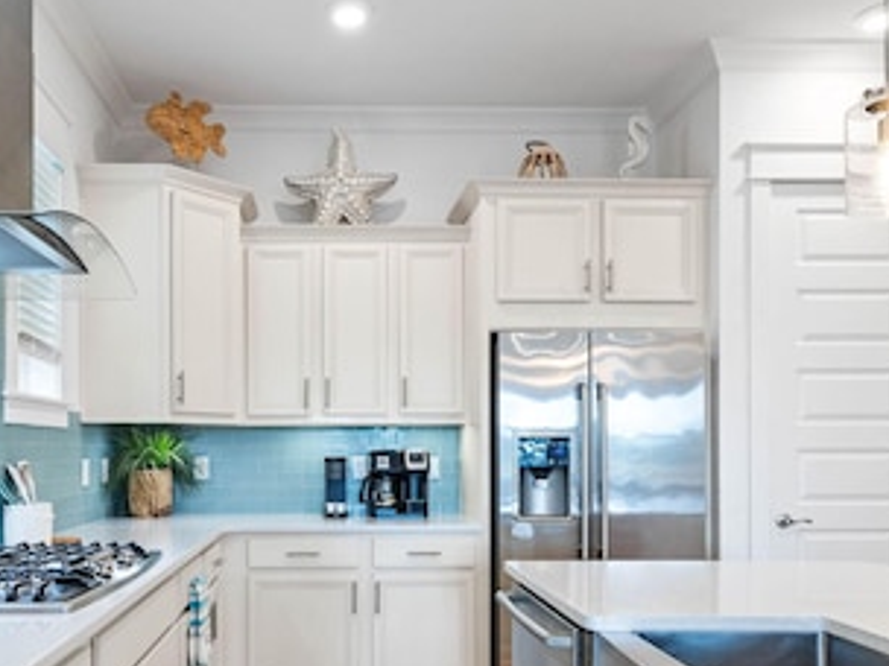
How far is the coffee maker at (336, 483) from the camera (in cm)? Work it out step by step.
Edges: (336, 455), (336, 518)
Physical size: about 31.1 cm
Size in pixels = 518 - 455 = 63 px
Focal length: about 900 px
Depth = focal length * physical size / size in pixels = 900 * 31.1 / 63 = 444.3 cm
